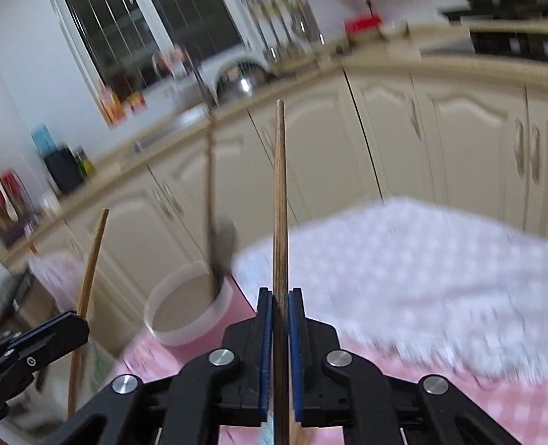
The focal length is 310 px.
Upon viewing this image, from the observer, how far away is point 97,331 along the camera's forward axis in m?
1.299

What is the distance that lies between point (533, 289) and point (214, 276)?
11.21 inches

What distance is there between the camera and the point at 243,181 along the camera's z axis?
4.015ft

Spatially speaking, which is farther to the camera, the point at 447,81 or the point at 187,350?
the point at 447,81

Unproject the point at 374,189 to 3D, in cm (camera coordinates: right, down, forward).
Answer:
(48.1, -15.9, 144.4)

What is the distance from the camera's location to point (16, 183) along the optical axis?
3.758 ft

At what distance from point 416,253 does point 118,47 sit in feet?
5.824

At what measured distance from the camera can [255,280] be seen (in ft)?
1.295

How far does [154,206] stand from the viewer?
3.791 feet

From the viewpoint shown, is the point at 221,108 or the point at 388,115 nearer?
the point at 388,115

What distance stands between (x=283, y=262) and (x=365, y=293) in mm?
200

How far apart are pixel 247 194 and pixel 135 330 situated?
871mm

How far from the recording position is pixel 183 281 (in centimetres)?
27.3

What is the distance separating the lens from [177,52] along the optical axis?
4.165 ft

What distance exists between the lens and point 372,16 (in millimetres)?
1373

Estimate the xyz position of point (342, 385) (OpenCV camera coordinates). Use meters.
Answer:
(0.018, 0.043, 0.073)

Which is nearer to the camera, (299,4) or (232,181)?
(232,181)

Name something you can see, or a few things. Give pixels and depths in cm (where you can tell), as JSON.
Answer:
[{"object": "dark window", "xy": [147, 5]}, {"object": "darker chopstick", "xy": [279, 192]}, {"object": "beige counter", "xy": [505, 61], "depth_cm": 49.0}]
